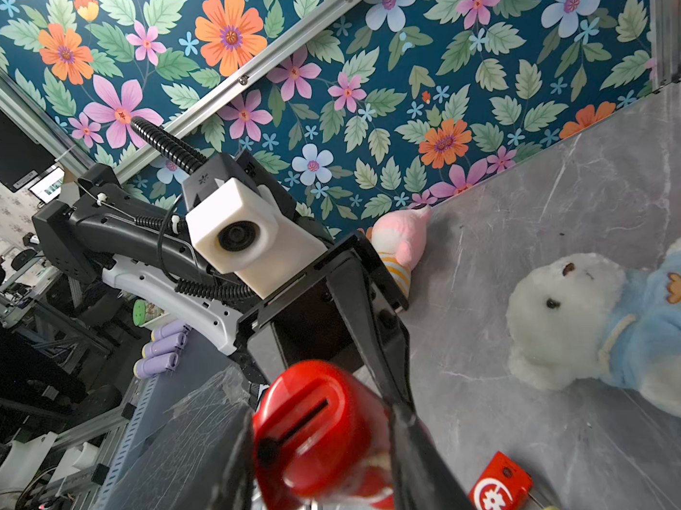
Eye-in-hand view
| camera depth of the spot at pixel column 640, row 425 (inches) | 13 |
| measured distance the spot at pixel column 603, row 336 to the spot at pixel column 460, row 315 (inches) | 8 |
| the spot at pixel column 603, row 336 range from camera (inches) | 12 |
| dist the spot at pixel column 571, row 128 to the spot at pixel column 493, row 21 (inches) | 10 |
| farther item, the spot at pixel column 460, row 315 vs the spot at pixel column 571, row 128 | spot at pixel column 571, row 128 |
